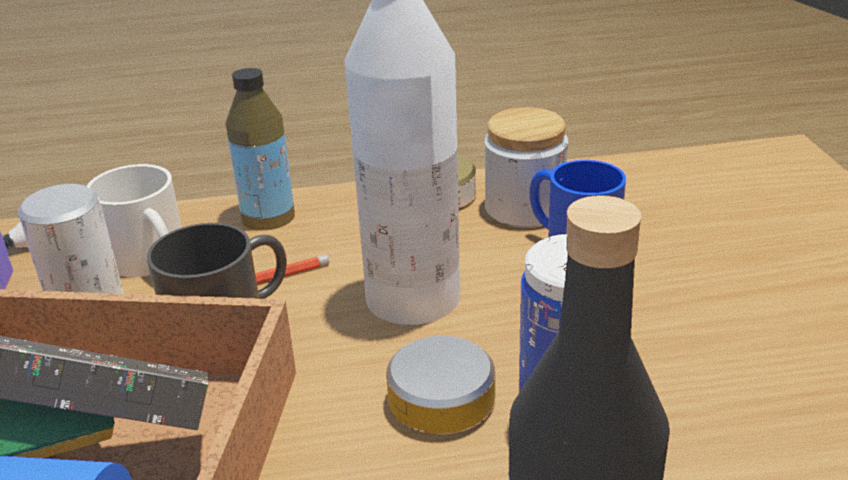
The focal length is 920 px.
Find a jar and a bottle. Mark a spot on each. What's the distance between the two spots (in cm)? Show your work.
Jar: at (520, 160), depth ≈ 90.4 cm
Bottle: at (259, 154), depth ≈ 92.0 cm
Difference in the image plane ≈ 25.9 cm
Depth difference = 92.0 − 90.4 = 1.6 cm
Total distance = √(difference in the image plane² + depth difference²) = √(25.9² + 1.6²) = 25.9 cm
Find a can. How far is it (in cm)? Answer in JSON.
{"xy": [69, 240], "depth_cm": 77.2}
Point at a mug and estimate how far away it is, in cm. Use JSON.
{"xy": [136, 216], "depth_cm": 86.8}
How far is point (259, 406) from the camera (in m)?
0.665
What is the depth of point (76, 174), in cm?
271.9
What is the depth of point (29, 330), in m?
0.765
